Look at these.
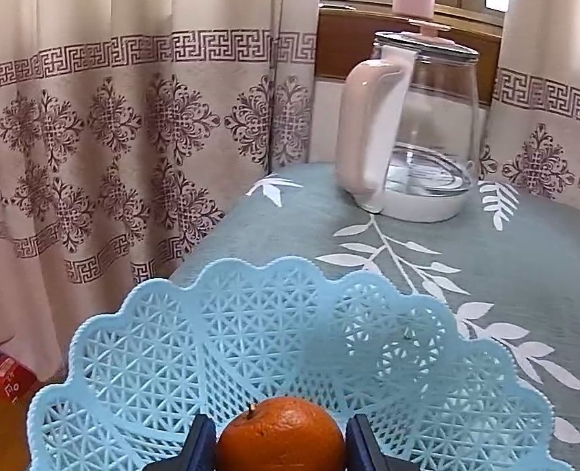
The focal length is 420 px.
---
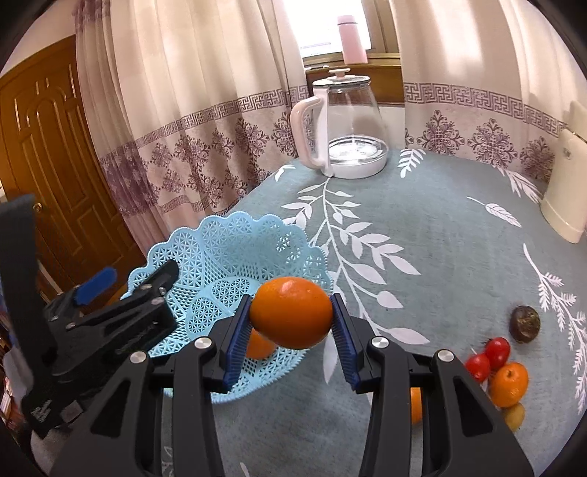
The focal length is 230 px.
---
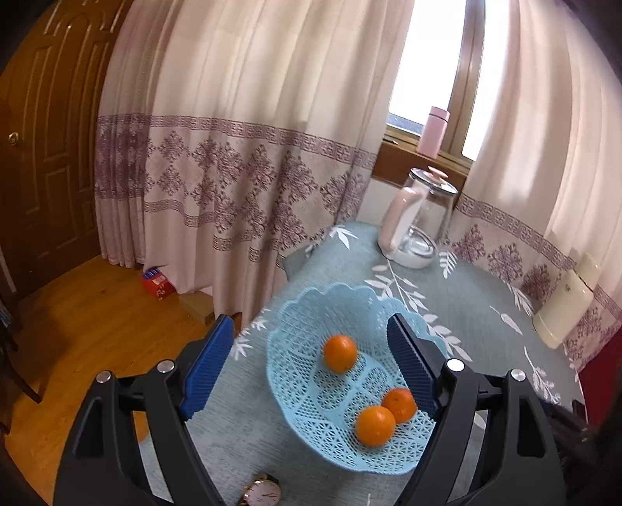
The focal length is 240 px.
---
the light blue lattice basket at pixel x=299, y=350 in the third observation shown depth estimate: 9.2 in
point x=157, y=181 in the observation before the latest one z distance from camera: 40.3 in
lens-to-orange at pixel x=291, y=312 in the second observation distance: 3.7 in
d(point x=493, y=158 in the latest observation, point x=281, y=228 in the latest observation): 26.7 in
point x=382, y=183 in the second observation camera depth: 14.6 in
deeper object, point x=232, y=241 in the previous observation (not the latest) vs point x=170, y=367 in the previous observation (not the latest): point x=232, y=241 in the previous observation (not the latest)
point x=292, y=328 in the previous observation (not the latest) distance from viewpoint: 3.7 in
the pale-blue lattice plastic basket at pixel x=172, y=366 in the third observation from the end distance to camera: 7.5 in
